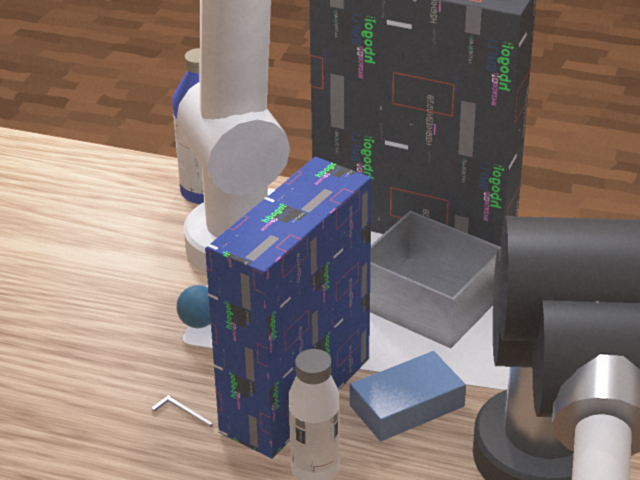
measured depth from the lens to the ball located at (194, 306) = 1.43 m.
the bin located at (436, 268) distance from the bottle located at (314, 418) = 0.33 m.
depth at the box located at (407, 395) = 1.34 m.
